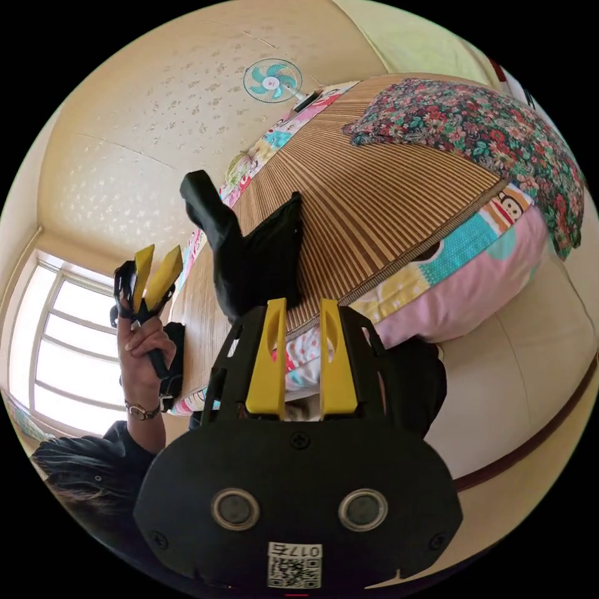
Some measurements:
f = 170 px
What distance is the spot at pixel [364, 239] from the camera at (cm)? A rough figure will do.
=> Approximately 26 cm.
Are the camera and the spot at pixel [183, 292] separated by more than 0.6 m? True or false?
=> True.
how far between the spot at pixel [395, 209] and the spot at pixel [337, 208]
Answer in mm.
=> Approximately 124 mm.
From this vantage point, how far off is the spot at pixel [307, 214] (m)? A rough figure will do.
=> Approximately 0.38 m.
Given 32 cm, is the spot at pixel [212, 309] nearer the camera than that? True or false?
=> False.
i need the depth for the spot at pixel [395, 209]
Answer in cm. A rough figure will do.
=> Approximately 23 cm.
